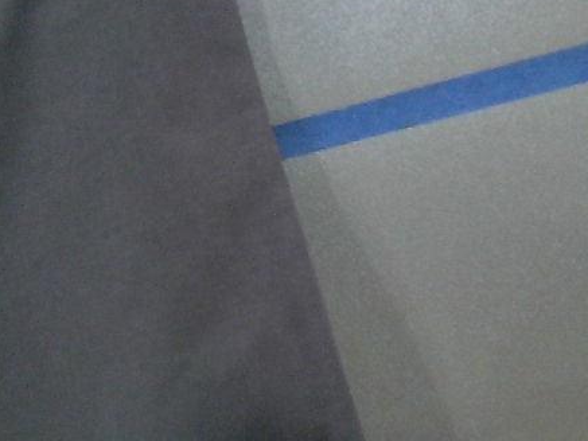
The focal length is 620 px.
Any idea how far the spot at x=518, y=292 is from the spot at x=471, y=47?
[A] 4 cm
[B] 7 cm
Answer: B
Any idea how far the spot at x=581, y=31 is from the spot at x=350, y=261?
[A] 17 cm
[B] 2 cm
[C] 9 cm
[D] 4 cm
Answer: C
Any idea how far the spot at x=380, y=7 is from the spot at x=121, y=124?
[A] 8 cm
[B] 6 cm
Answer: A
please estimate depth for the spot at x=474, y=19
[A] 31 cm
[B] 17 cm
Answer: B
